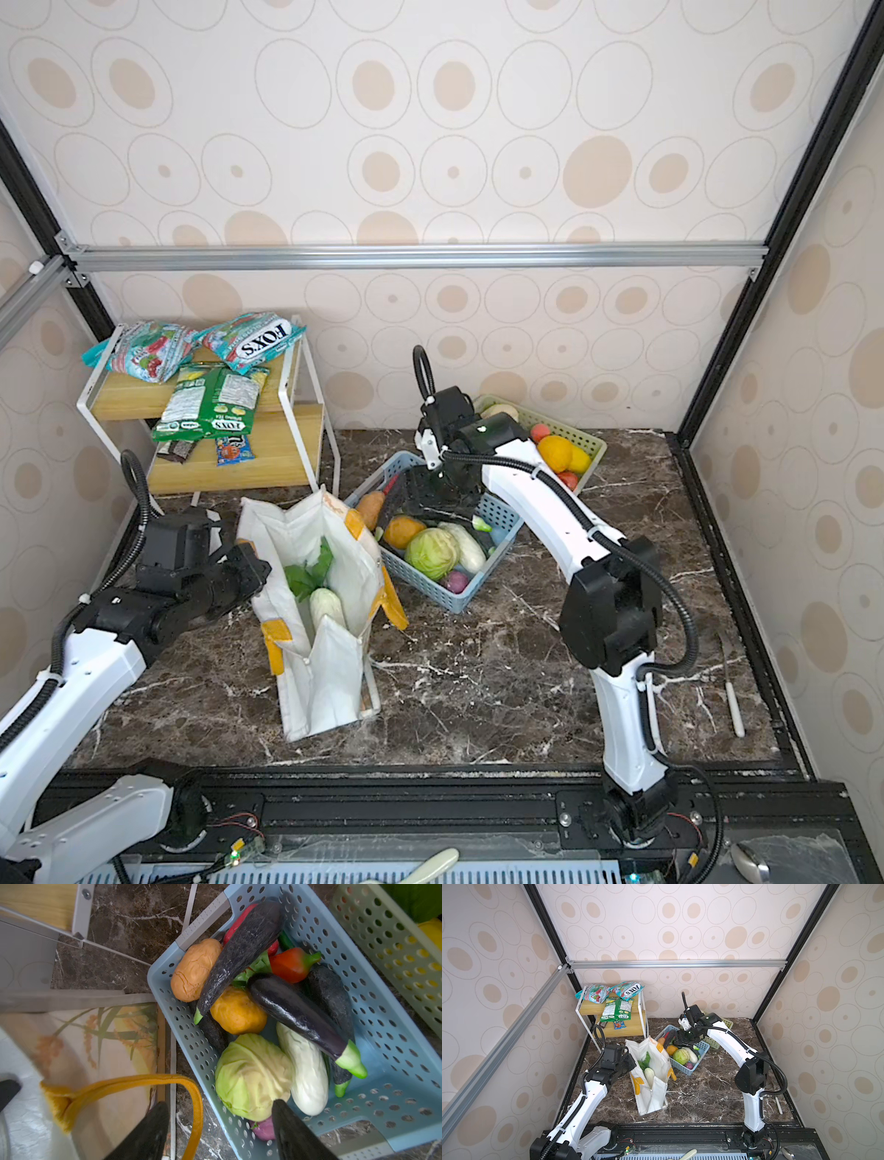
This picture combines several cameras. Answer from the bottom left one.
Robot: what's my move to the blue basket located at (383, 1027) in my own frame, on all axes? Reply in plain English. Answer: 170 mm right, 10 mm up and 77 mm forward.
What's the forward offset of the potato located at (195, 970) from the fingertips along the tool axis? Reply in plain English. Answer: 143 mm or so.
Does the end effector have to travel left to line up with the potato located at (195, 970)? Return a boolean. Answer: True
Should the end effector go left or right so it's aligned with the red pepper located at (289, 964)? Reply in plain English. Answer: That's right.
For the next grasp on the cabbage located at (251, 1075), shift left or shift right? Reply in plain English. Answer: I'm going with right.
